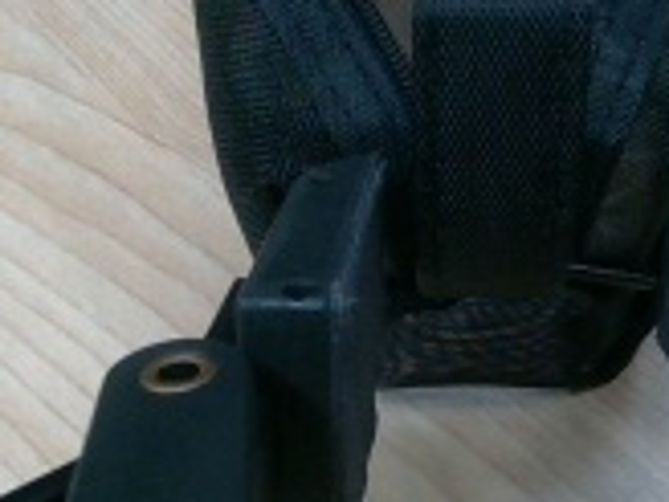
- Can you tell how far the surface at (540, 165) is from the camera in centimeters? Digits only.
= 8.4
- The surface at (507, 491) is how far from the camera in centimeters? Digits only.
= 14.4
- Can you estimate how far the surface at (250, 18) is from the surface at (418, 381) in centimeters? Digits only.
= 7.3
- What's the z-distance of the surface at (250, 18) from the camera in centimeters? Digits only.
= 9.9
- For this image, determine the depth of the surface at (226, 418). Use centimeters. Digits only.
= 6.6
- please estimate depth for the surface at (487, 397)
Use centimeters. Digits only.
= 15.4
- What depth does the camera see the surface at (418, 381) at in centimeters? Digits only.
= 14.9
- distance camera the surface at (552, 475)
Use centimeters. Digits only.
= 14.4
